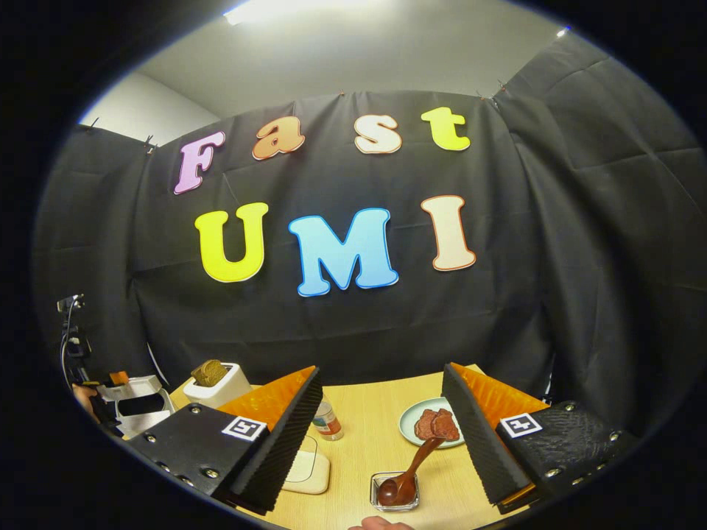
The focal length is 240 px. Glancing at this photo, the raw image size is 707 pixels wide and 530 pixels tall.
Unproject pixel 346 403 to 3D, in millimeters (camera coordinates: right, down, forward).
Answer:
(-33, 464, 591)

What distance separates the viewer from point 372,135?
845 millimetres

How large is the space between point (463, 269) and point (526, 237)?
32.7 cm

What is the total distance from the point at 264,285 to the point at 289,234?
0.227 meters

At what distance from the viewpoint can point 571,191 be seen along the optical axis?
54.0cm

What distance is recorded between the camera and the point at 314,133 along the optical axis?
33.49 inches

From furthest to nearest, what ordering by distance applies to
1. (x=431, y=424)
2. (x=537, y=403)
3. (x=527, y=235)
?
(x=527, y=235), (x=431, y=424), (x=537, y=403)

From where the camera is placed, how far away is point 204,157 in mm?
844

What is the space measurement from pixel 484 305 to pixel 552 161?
2.388ft

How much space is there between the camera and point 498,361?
73.9cm

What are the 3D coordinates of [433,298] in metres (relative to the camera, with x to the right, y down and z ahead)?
(0.276, 0.132, 0.781)

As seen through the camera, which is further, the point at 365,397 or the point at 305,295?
the point at 305,295

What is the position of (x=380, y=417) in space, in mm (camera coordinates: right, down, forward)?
(57, 456, 500)

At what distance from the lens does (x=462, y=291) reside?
2.542ft

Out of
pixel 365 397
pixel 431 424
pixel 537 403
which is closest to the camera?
pixel 537 403

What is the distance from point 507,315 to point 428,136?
89.5 centimetres

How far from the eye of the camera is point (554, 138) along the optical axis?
0.545 m

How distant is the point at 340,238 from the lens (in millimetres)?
816

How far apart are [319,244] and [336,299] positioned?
22.1cm

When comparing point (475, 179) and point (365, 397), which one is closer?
point (365, 397)

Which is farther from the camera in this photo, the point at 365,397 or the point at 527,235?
the point at 527,235

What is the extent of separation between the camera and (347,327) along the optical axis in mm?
795

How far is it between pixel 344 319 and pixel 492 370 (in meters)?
0.643
